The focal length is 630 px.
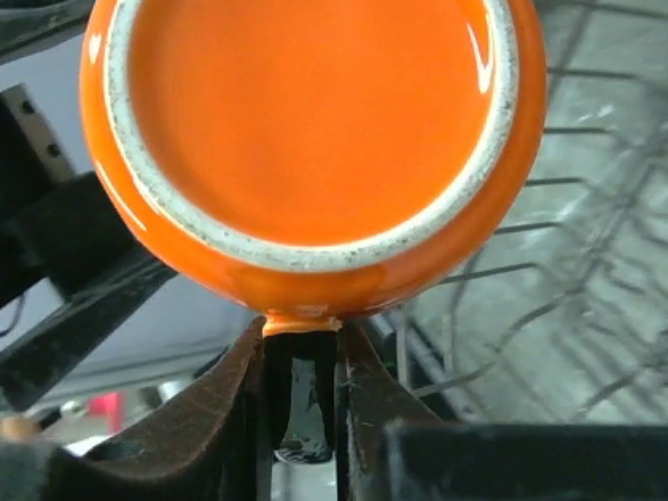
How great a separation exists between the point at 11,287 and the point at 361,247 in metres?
0.188

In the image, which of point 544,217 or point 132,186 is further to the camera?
point 544,217

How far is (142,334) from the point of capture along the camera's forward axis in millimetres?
783

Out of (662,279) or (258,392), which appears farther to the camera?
(662,279)

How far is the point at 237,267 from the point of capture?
0.333 feet

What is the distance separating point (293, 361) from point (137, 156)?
4.6 centimetres

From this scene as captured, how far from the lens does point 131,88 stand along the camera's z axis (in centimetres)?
10.4

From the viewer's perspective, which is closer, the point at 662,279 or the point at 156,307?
the point at 662,279

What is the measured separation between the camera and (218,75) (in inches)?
4.16

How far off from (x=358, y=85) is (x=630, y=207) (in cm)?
26.1

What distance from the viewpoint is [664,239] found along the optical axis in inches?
12.03

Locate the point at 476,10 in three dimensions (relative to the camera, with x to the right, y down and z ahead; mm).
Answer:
(24, -41, 106)

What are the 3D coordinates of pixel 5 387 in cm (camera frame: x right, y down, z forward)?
(-11.5, 4.8, 21.8)

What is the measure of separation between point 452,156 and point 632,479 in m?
0.077

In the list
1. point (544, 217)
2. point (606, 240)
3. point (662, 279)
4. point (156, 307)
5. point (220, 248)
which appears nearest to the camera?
point (220, 248)

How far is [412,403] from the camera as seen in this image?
0.092 meters

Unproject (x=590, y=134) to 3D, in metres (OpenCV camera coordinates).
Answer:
(0.139, -0.063, 0.337)

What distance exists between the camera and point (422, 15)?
107 mm

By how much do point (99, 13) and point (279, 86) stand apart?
0.110ft

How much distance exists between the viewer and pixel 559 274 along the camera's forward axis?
36.4cm

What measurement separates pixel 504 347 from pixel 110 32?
1.157 feet

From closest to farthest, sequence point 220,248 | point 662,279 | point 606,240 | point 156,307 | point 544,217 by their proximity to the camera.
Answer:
point 220,248, point 662,279, point 606,240, point 544,217, point 156,307

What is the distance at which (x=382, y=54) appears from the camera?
106 millimetres
